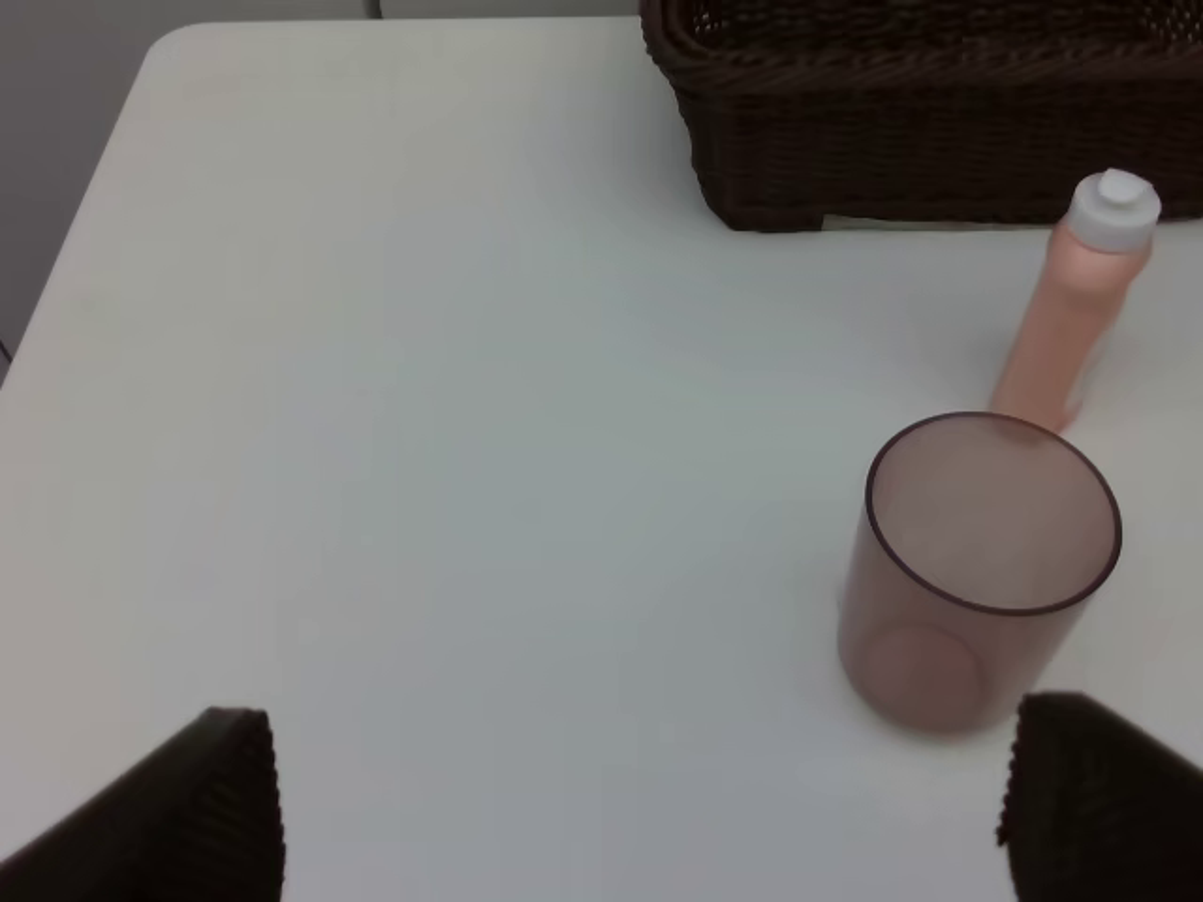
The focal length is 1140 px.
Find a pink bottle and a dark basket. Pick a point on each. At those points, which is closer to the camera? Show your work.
Pink bottle: at (1076, 311), depth ~ 40.8 cm
Dark basket: at (940, 113), depth ~ 48.1 cm
Compare the depths: 40.8 < 48.1
Closer to the camera: pink bottle
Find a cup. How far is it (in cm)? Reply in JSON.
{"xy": [978, 566], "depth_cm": 38.8}
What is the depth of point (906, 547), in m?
0.385
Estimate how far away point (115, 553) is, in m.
0.442
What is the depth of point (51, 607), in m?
0.426
